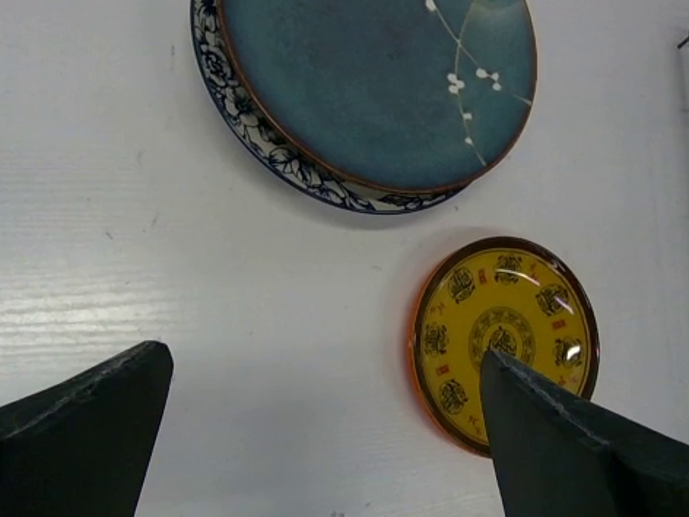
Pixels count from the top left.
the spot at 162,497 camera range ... 313 mm
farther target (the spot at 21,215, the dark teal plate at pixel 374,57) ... The dark teal plate at pixel 374,57
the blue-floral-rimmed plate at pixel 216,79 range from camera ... 321 mm
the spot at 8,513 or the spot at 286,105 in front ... The spot at 8,513
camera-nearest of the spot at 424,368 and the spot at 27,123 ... The spot at 27,123
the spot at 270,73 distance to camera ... 330 mm
